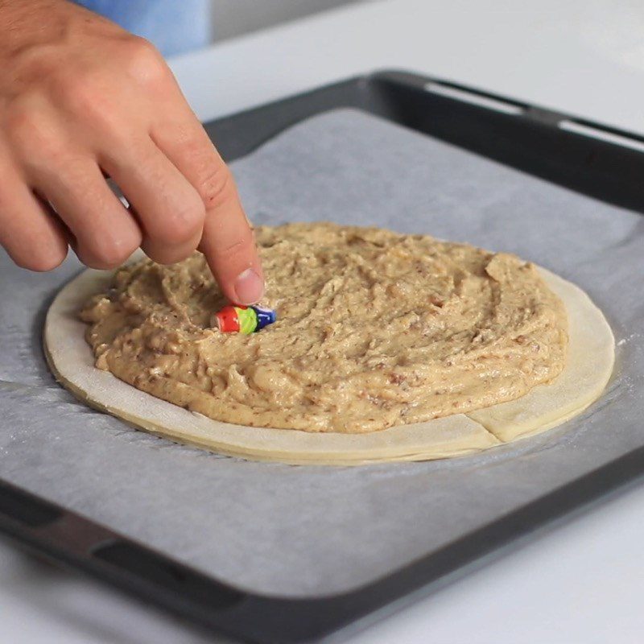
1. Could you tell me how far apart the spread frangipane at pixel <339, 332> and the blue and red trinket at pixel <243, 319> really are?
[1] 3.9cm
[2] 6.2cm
[1] 3.9cm
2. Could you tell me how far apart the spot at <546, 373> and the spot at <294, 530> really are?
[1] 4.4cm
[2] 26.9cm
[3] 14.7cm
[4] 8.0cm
[3] 14.7cm
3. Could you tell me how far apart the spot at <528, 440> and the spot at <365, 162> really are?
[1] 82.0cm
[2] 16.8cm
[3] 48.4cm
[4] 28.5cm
[4] 28.5cm
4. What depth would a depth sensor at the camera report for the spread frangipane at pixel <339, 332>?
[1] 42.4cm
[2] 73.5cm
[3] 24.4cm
[2] 73.5cm
